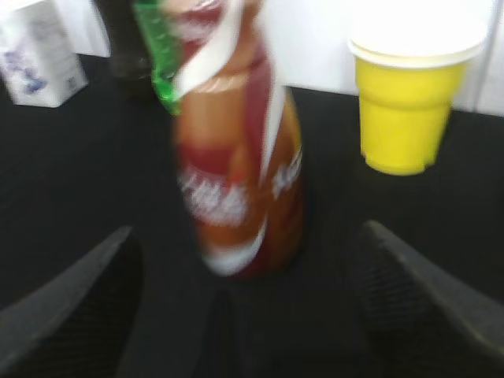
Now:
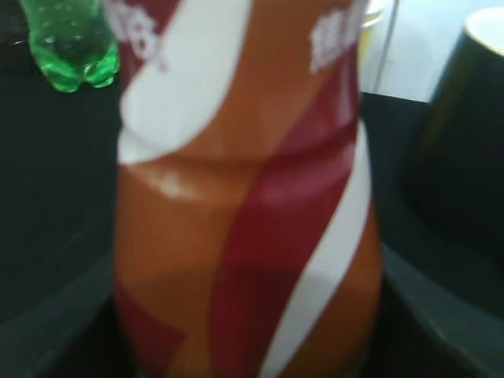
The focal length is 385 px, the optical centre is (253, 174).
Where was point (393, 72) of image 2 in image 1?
out of view
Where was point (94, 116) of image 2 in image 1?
hidden
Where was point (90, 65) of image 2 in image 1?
hidden
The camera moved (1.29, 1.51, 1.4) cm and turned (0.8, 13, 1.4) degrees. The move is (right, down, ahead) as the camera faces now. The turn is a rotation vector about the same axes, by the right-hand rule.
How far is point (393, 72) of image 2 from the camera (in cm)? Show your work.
Match in image 1: out of view, so can't triangulate
Estimated depth ≈ 33.1 cm
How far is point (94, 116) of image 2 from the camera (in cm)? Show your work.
Match in image 1: hidden, so can't triangulate
Estimated depth ≈ 32.1 cm
